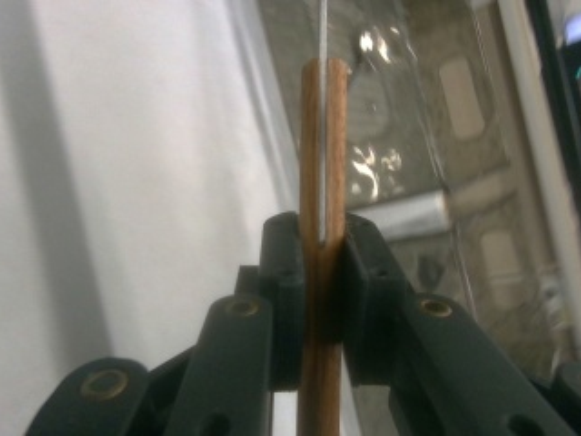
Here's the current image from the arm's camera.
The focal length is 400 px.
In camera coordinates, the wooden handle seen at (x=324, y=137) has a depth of 3.6 inches.
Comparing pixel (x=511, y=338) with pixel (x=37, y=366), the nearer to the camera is pixel (x=37, y=366).
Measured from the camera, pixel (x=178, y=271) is 5.9 inches away.
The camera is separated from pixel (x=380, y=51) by 13.5 inches.
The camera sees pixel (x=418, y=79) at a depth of 16.6 inches.
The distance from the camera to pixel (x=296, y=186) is 8.8 inches.
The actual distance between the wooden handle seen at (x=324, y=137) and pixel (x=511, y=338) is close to 15.7 inches.
